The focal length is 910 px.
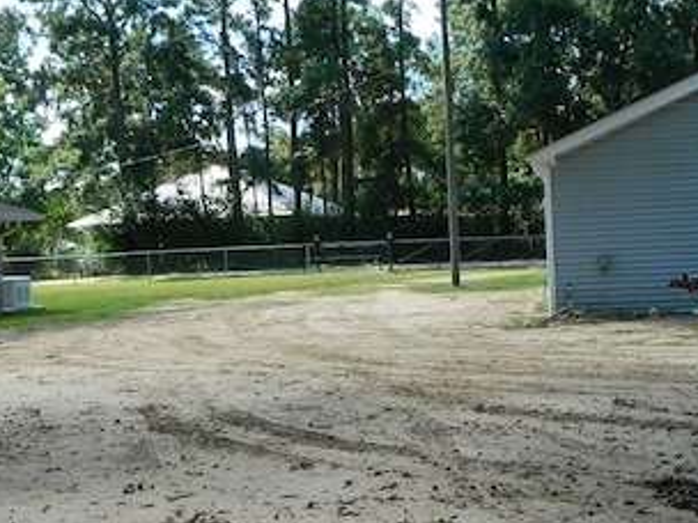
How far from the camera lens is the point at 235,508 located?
5.51m

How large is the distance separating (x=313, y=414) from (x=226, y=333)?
7.72 metres

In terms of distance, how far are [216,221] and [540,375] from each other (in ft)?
116

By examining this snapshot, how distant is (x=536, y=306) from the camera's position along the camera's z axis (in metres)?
18.1

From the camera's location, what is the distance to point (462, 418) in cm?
789

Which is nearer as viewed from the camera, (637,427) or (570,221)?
(637,427)

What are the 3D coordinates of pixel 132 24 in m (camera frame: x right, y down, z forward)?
(-11.89, -13.01, 48.99)

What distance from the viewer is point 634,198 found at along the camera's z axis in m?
15.8

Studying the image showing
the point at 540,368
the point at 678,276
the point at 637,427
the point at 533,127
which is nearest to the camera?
the point at 637,427

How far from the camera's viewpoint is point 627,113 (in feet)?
50.8

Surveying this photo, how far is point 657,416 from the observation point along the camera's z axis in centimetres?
766

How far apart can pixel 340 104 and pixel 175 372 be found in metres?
36.9

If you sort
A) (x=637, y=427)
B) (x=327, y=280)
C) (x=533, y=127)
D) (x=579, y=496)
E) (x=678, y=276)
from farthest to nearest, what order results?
(x=533, y=127)
(x=327, y=280)
(x=678, y=276)
(x=637, y=427)
(x=579, y=496)

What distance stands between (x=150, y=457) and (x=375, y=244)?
31.5 metres

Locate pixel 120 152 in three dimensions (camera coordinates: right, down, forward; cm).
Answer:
(-1227, -586, 4810)

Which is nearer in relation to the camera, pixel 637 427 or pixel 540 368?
pixel 637 427

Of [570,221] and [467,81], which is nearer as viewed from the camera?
[570,221]

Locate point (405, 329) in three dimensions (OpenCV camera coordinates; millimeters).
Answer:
(932, 1130, 15224)

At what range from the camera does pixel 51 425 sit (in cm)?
834

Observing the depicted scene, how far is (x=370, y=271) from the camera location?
34.5 m

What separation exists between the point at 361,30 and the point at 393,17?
185 centimetres

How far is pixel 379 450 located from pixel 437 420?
1.14m

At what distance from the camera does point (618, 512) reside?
514 cm
